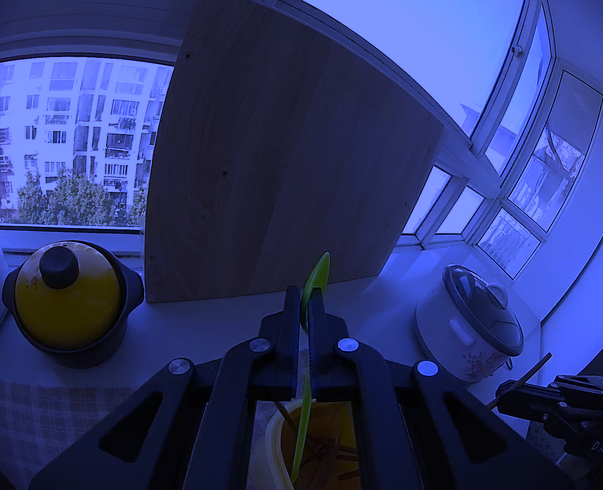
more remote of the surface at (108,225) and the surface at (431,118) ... surface at (431,118)
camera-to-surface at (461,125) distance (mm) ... 681
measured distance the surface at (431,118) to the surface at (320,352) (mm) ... 526
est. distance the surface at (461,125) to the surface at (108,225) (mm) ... 1014
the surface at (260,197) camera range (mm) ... 334
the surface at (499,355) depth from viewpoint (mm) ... 343
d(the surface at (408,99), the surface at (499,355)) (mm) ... 505
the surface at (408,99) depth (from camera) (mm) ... 370
